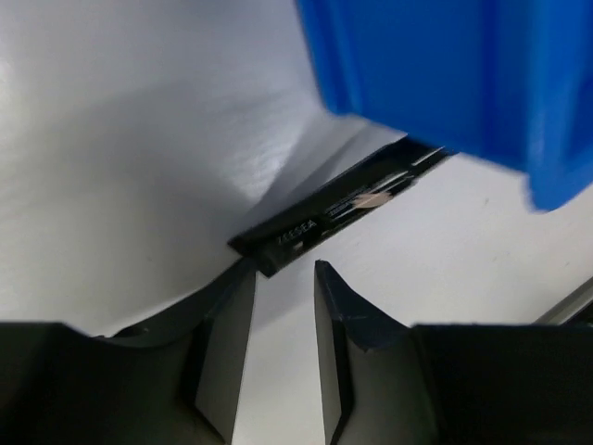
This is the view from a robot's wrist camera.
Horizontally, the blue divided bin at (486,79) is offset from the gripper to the right.
